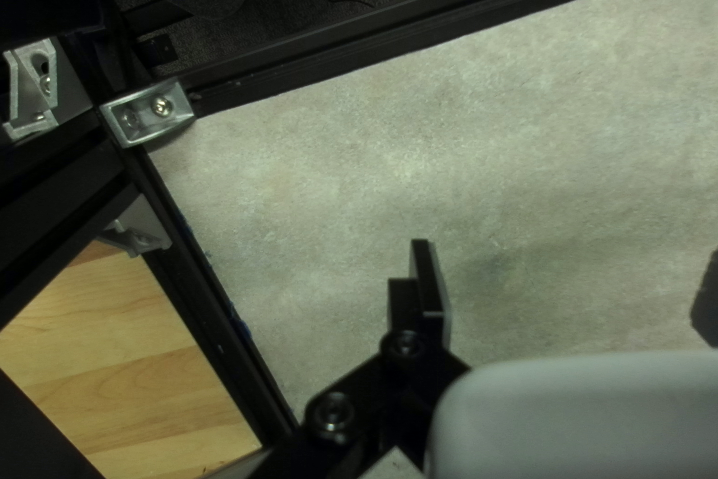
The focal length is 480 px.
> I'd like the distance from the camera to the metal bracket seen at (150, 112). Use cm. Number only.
21.2
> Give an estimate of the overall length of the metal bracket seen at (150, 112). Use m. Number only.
0.034
